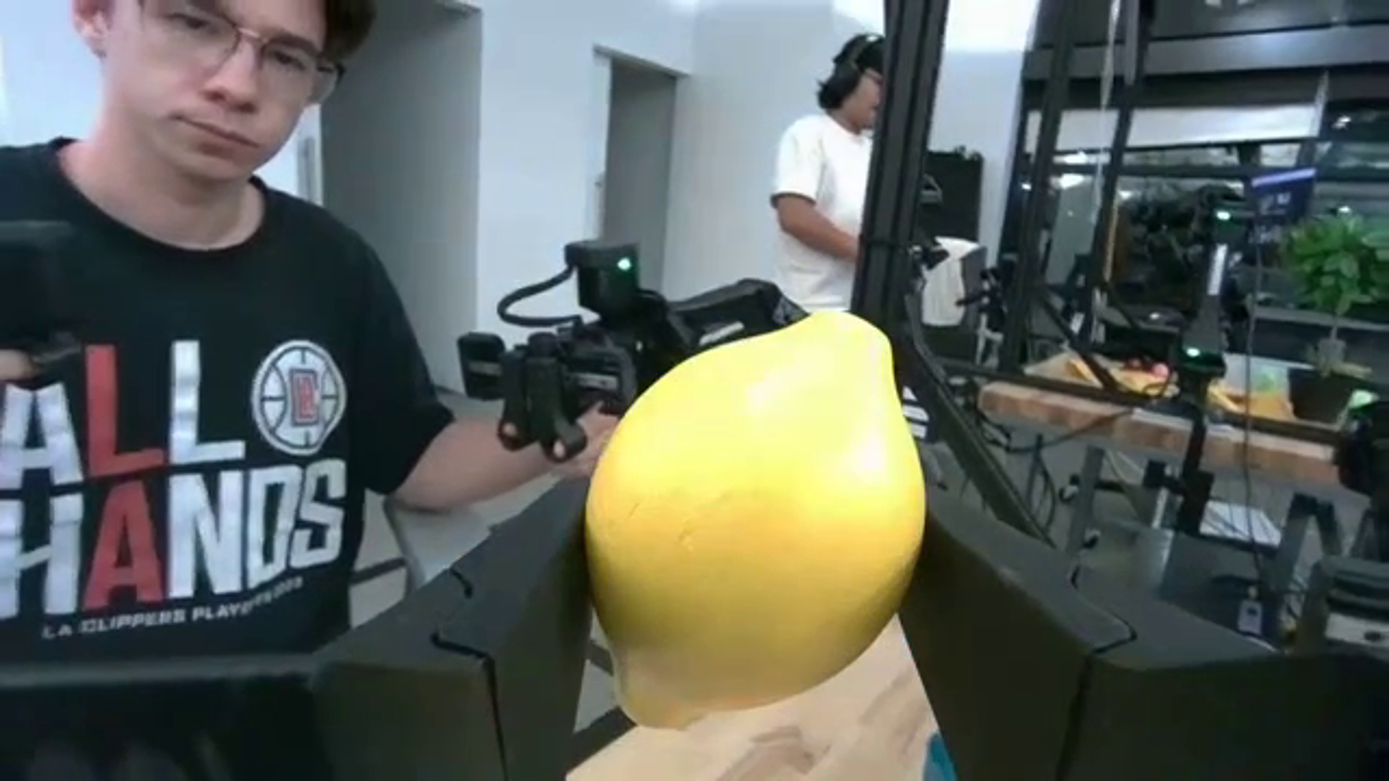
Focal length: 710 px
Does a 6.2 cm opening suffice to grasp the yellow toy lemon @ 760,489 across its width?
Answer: Yes
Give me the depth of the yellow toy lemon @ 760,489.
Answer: 0.080 m
